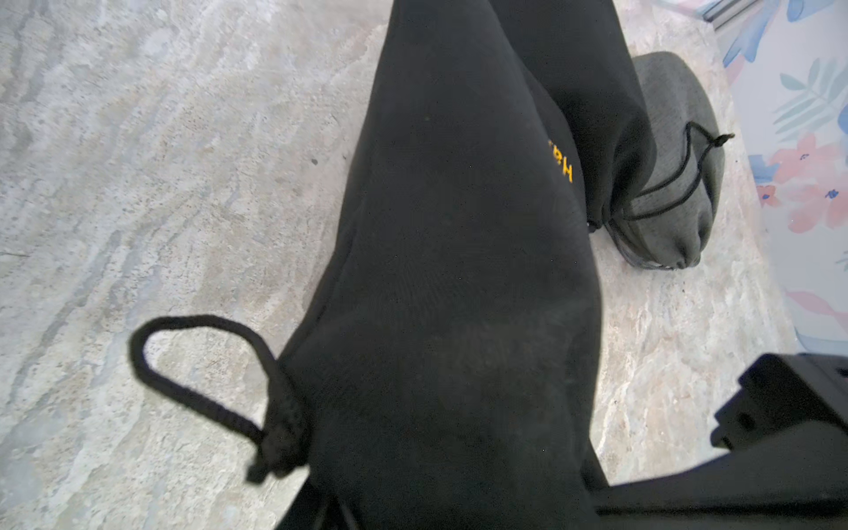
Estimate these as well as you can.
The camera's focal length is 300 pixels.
[INFO] the grey drawstring pouch at (675, 151) distance (gripper tips): 14 inches
